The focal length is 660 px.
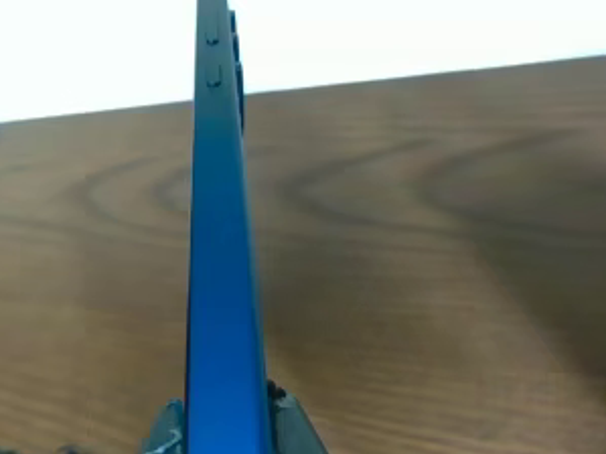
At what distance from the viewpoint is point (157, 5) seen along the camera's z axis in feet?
1.61

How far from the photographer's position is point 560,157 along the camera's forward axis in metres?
0.42

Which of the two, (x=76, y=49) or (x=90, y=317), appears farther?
(x=76, y=49)

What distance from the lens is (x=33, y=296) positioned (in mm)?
486

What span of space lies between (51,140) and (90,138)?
0.05 meters

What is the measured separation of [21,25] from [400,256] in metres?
0.38

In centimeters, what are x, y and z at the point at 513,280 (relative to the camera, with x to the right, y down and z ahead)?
(11.3, 2.9, 37.7)

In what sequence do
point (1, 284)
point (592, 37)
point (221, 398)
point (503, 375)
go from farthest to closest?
point (1, 284) → point (592, 37) → point (503, 375) → point (221, 398)

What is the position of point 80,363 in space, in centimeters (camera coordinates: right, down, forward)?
(-15.2, 9.3, 43.3)

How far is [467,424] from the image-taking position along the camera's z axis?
337 millimetres

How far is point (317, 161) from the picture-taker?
0.48 m

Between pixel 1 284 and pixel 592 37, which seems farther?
pixel 1 284

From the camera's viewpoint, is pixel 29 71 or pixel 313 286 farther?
pixel 29 71

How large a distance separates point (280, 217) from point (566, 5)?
22.2 cm

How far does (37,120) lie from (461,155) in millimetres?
425

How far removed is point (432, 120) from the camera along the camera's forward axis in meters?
0.47

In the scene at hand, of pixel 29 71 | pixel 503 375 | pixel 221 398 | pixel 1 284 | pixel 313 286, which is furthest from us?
pixel 29 71

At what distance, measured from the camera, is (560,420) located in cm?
32.7

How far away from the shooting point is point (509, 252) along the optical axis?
388 mm

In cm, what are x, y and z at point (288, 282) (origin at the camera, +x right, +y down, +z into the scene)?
(-1.0, 3.5, 42.2)

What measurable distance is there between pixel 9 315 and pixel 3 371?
5.0 centimetres

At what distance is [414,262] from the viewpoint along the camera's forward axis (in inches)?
15.88

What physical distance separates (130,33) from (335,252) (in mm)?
255
